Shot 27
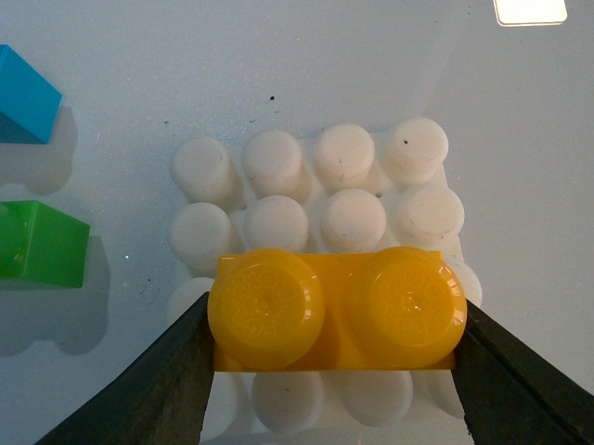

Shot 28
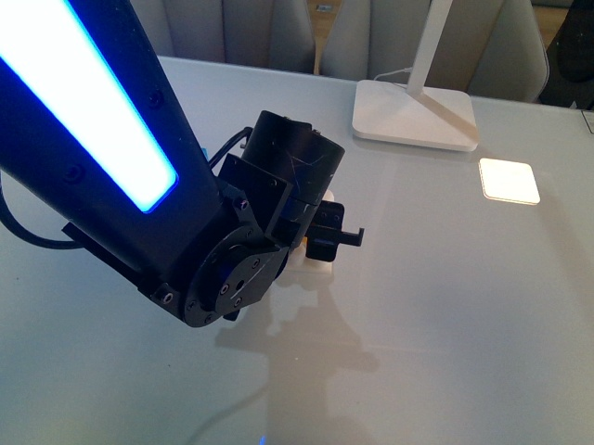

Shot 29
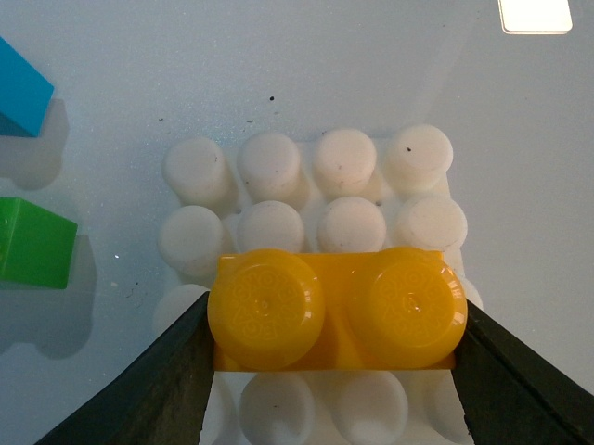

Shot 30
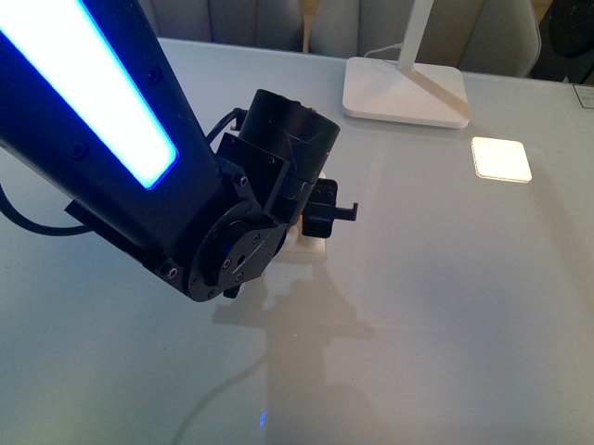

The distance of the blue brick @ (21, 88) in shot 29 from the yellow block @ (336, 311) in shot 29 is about 7 inches.
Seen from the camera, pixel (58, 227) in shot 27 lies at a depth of 6 inches.
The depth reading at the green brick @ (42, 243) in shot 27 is 6 inches.
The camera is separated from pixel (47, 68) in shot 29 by 8 inches.
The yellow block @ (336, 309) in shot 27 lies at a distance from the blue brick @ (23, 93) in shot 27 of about 7 inches.
